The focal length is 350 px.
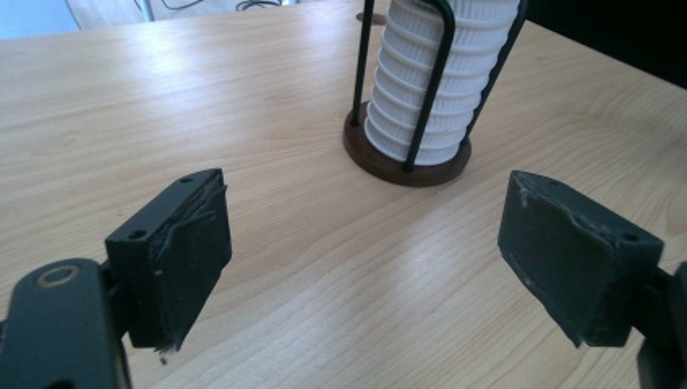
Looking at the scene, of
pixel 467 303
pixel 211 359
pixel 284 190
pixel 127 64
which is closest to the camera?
pixel 211 359

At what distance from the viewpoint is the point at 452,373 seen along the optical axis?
177 mm

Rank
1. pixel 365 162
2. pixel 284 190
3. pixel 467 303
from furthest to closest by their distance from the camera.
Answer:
pixel 365 162 > pixel 284 190 > pixel 467 303

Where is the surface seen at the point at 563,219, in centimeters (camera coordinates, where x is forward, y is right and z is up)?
(7.8, 4.9, -0.6)

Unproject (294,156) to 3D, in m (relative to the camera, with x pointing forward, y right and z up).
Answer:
(0.279, -0.039, 0.030)

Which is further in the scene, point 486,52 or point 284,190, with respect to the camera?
point 284,190

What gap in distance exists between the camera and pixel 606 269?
67 mm

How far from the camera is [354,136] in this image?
286 mm

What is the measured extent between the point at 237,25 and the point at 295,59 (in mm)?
109

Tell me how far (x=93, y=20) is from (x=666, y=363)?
2.294 m

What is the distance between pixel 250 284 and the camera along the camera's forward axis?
0.653 feet

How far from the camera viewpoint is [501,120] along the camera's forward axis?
348 millimetres

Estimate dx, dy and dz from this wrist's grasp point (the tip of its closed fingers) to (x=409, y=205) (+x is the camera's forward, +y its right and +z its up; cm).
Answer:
(14.3, 3.8, -0.6)

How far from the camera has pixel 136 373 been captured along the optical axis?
0.531ft

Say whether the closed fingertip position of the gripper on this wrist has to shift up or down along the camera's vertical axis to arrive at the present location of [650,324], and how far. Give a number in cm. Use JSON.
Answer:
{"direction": "down", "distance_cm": 2.2}

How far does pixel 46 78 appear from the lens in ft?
1.037

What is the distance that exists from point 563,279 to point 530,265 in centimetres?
1.1

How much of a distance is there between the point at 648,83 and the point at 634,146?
182 mm

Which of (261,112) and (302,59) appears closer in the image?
(261,112)

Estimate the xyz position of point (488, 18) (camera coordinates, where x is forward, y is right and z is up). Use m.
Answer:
(0.192, 0.080, 0.097)

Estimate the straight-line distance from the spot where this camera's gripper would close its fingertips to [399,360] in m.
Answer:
0.108

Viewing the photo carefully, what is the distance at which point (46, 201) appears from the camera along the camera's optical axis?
0.733ft

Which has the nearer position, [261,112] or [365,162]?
[365,162]

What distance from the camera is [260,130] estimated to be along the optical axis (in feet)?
0.974

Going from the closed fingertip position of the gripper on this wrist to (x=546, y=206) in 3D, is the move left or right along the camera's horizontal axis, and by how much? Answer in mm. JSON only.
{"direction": "right", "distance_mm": 38}

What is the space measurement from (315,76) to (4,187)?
0.265 metres

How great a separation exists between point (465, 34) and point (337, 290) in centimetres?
16.2
